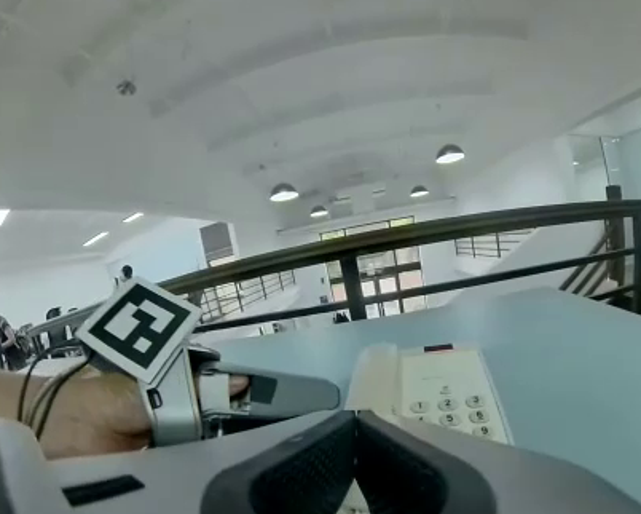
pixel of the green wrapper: no green wrapper in view
can see the railing: yes
the point at [437, 98]–the point at [276, 404] distance (feet): 17.5
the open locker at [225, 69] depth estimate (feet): not in this picture
